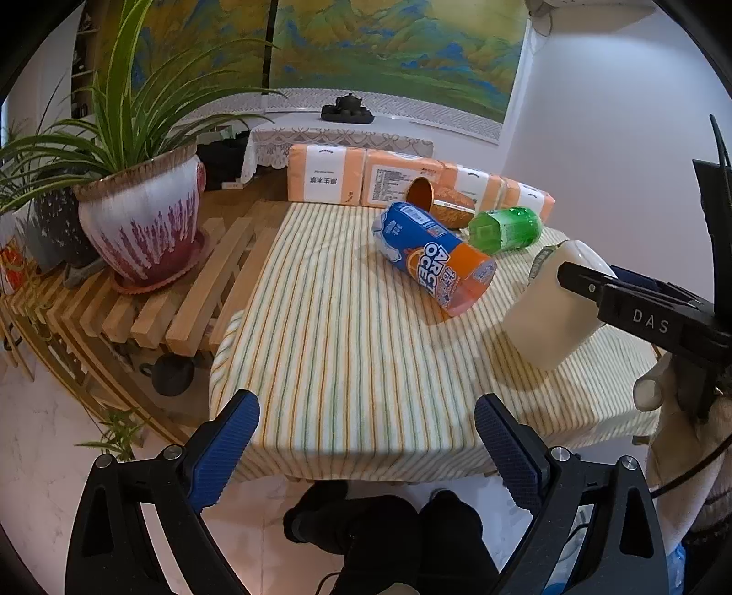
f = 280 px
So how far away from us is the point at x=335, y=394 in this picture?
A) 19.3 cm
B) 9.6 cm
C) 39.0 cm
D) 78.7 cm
A

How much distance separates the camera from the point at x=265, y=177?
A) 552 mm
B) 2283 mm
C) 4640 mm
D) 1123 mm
D

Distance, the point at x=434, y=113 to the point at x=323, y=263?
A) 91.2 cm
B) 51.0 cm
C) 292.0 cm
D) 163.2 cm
D

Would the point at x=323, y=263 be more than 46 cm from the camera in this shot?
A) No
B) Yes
A

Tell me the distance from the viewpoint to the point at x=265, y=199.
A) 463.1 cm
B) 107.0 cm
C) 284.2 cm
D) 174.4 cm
B

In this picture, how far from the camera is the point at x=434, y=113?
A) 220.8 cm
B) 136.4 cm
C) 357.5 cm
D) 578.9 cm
B

